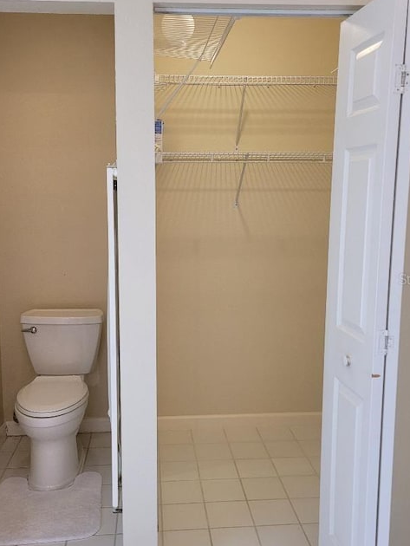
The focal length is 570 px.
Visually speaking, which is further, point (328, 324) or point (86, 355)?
point (86, 355)

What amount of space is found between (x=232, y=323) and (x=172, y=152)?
1.08m

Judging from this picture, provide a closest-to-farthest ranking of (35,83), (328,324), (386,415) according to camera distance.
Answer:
(386,415) < (328,324) < (35,83)

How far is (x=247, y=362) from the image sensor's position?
3.54m

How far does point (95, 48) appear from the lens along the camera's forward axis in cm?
320

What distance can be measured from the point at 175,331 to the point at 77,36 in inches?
69.9

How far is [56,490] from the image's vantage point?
2809 millimetres

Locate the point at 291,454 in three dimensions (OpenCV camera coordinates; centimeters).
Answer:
(49, 103, 325)

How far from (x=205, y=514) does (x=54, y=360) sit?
117cm

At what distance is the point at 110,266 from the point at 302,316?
1.78 meters

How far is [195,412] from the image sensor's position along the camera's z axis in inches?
140

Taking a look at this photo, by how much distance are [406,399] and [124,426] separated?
1.03 meters

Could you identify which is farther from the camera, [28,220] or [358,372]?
[28,220]

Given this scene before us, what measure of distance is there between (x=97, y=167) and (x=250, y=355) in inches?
57.3

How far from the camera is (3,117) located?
3.19 m

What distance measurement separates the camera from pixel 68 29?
10.4 feet

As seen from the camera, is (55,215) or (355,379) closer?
(355,379)

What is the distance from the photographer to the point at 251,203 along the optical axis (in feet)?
11.1

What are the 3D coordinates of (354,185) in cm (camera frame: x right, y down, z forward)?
(48, -28, 186)

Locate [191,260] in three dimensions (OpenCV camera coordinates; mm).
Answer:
(-78, -75, 3412)

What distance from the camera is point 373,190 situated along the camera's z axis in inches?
67.8

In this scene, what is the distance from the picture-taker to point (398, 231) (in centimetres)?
168

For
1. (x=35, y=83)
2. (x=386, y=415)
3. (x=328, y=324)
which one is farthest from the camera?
(x=35, y=83)
